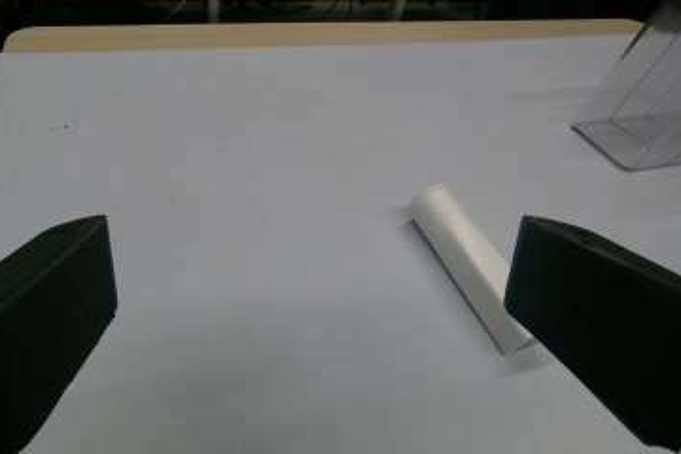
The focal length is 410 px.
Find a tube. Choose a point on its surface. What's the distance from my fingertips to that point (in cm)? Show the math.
Where the fingertips would meet: pixel (320, 234), depth ≈ 11.2 cm
Tube: pixel (471, 258), depth ≈ 20.2 cm
Ahead = object depth - fingertip depth = 20.2 - 11.2 = 9.0 cm
Right of the fingertips ≈ 8.3 cm
Down from the fingertips ≈ 1.3 cm
Distance = √(ahead² + right² + down²) = √(9.0² + 8.3² + 1.3²) = 12.3 cm
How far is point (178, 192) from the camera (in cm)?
24.0
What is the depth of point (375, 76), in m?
0.354
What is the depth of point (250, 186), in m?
0.249
